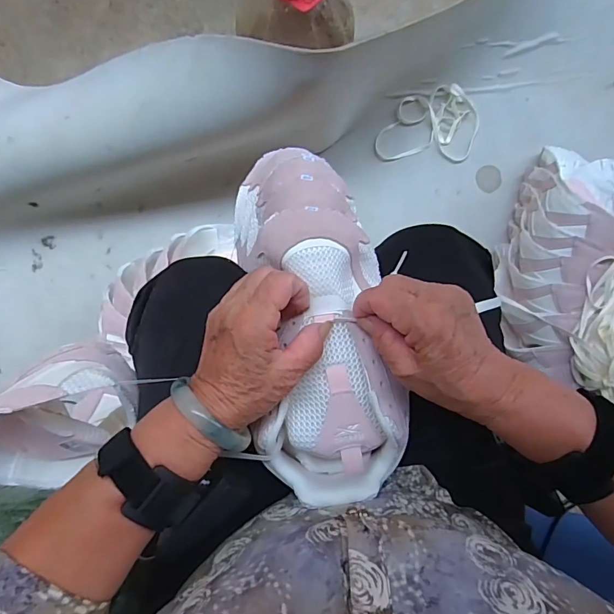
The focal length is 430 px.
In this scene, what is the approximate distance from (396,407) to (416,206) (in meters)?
0.576

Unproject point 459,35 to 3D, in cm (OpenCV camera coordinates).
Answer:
(25.9, -45.5, 74.2)

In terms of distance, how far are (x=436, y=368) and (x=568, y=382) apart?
1.541 feet

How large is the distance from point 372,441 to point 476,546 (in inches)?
3.82

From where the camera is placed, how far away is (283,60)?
1.849 ft

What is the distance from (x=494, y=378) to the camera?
10.36 inches

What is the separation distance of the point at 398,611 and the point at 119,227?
2.571 ft

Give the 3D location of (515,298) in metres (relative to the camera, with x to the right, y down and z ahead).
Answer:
(0.344, -0.012, 0.696)

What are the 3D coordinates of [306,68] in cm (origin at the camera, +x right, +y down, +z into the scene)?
(0.1, -30.4, 56.9)

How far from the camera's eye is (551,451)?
0.255m

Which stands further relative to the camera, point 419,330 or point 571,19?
point 571,19

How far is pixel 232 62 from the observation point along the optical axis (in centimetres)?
59.2

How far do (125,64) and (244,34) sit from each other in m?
0.202

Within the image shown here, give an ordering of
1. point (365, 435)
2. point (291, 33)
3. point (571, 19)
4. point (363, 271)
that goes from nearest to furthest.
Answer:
point (365, 435) < point (363, 271) < point (291, 33) < point (571, 19)

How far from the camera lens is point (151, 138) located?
2.105 feet

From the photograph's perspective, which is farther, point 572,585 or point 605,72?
point 605,72

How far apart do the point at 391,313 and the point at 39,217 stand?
30.45 inches

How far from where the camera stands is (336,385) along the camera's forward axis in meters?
0.313

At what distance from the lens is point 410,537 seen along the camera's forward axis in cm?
24.6

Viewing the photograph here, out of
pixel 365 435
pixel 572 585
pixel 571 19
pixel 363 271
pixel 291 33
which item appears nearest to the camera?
pixel 572 585

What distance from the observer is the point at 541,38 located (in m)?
0.800

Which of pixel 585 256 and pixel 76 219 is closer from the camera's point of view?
pixel 585 256

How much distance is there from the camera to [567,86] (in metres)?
0.800
